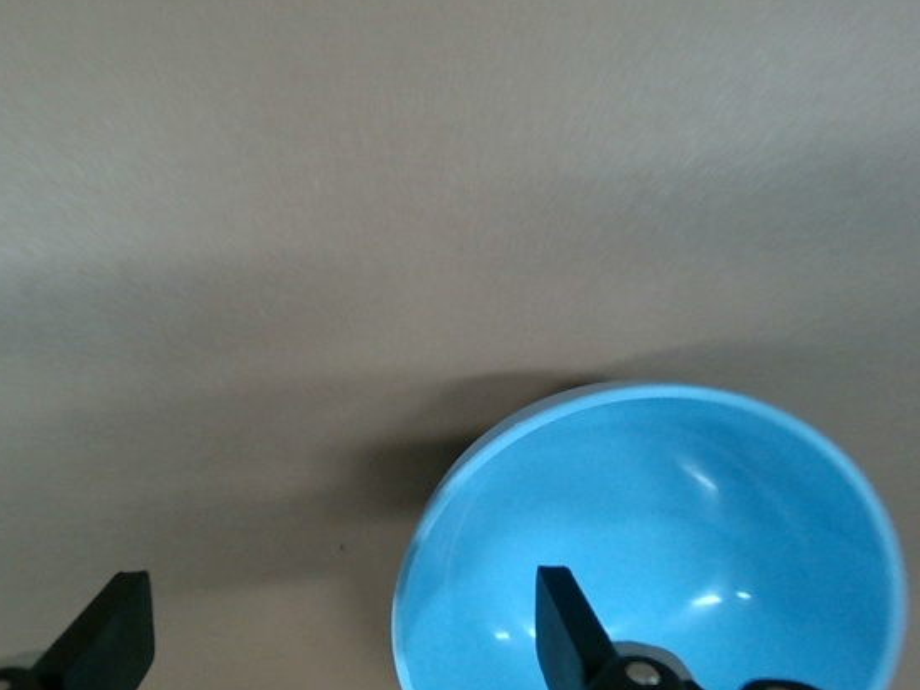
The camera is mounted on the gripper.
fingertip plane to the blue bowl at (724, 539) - 4.9 cm
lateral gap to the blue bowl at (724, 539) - Right 12.1 cm
